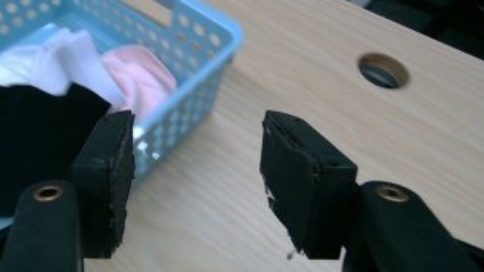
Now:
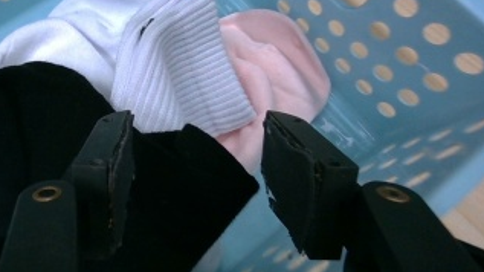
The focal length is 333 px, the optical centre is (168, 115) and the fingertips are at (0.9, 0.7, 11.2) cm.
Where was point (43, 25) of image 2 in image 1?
out of view
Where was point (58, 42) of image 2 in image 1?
out of view
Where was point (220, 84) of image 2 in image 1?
[100, 81]
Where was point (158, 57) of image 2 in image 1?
[57, 67]
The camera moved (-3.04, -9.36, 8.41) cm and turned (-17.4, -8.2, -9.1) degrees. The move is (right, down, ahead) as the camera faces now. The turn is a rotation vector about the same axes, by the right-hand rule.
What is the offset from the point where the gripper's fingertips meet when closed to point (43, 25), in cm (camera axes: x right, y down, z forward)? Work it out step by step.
In image 1: out of view, so can't triangulate
Depth: about 18.2 cm
Right of the camera = (x - centre x) * depth / focal length = (43 - 168) * 18.2 / 333 = -6.8 cm
Down from the camera = (y - centre y) * depth / focal length = (25 - 115) * 18.2 / 333 = -4.9 cm
Offset = (right, down, depth) - fingertips = (-6.8, -4.9, 18.2) - (0.9, 0.7, 11.2) = (-7.7, -5.6, 7.0) cm
Between the fingers? no
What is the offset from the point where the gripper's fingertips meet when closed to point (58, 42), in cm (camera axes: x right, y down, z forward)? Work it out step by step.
In image 1: out of view, so can't triangulate
Depth: about 18.1 cm
Right of the camera = (x - centre x) * depth / focal length = (58 - 168) * 18.1 / 333 = -6.0 cm
Down from the camera = (y - centre y) * depth / focal length = (42 - 115) * 18.1 / 333 = -4.0 cm
Offset = (right, down, depth) - fingertips = (-6.0, -4.0, 18.1) - (0.9, 0.7, 11.2) = (-6.9, -4.7, 6.9) cm
Between the fingers? no
